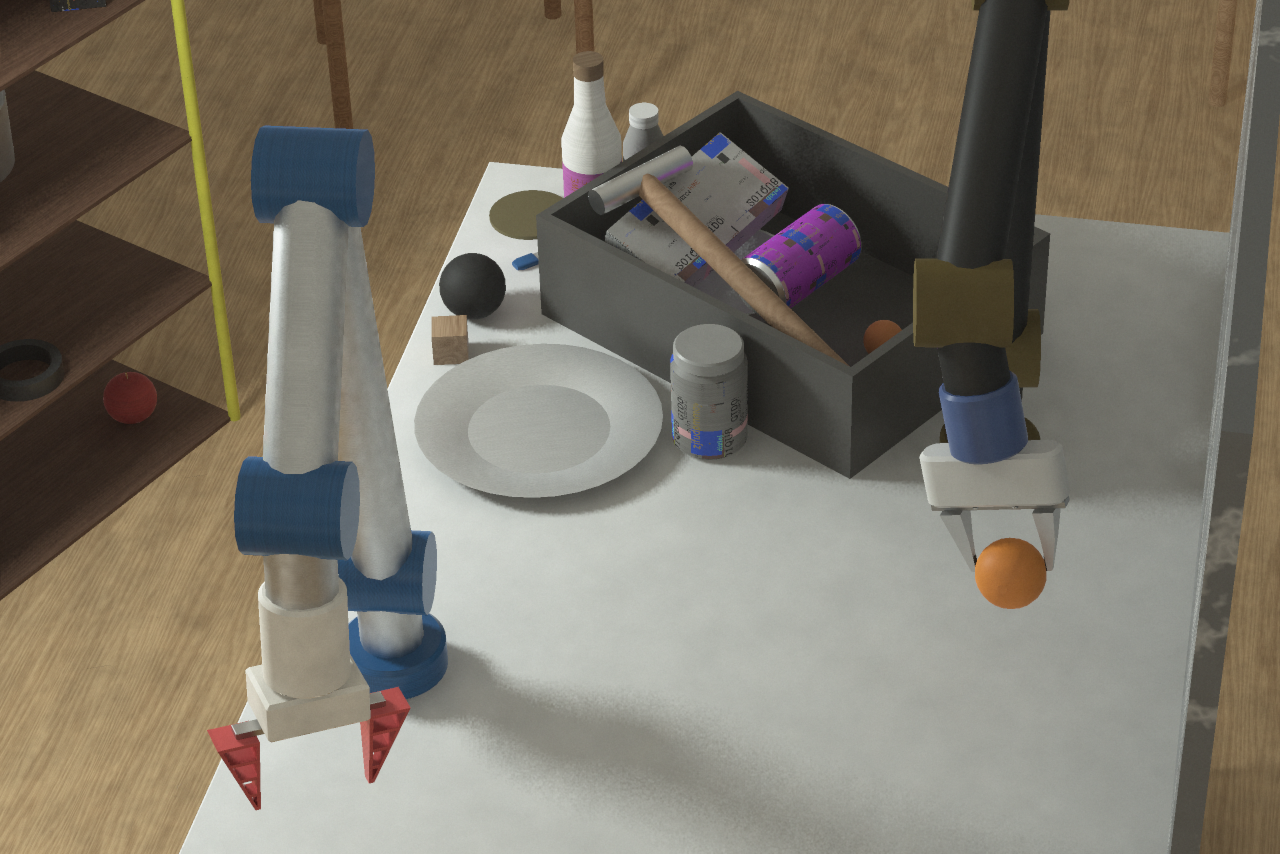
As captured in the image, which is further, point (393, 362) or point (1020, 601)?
point (393, 362)

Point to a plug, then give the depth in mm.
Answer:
(526, 261), 3096 mm

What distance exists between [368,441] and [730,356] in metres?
0.495

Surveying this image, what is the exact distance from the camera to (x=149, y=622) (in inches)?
152.61

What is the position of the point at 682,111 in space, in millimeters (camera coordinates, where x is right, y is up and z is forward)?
(67, 501, 4799)

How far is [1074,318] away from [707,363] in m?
0.440

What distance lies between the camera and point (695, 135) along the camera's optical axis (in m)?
3.090

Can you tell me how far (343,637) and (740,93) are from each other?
108.1 cm

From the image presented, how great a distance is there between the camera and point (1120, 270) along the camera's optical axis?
307.0cm

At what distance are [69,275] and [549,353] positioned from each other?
4.307 feet

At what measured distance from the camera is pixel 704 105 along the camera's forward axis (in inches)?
189.43

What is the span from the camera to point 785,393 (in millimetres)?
2824

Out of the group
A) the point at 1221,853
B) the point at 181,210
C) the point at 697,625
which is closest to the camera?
the point at 697,625

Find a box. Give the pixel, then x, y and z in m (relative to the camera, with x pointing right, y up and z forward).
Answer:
[714,200], at (0.073, 0.223, 2.982)

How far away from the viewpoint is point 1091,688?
8.496ft

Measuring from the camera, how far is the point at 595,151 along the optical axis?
3009mm

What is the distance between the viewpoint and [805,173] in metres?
3.104

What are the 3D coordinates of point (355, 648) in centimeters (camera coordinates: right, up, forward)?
(-24.5, -19.1, 260.1)

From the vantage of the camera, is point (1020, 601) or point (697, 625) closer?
point (1020, 601)
